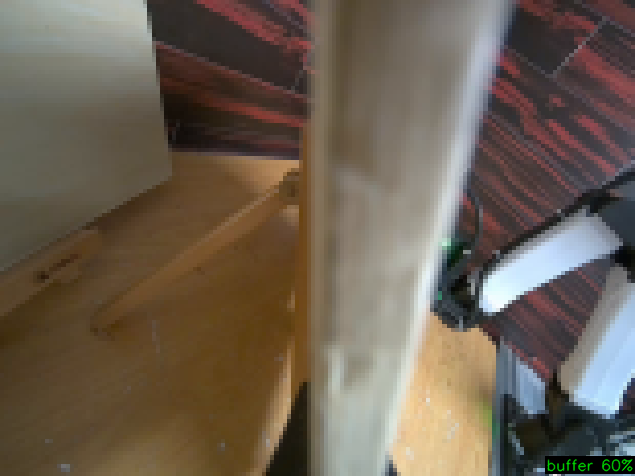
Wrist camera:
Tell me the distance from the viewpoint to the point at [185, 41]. 397 mm
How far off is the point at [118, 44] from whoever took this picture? 258 mm
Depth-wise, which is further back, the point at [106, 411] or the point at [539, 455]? The point at [539, 455]
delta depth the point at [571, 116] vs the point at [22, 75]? 352 mm
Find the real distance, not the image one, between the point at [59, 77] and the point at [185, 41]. 236 mm
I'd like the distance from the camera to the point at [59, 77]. 215 mm
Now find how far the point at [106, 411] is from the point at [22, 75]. 240 mm
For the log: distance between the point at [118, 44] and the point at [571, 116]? 777 mm
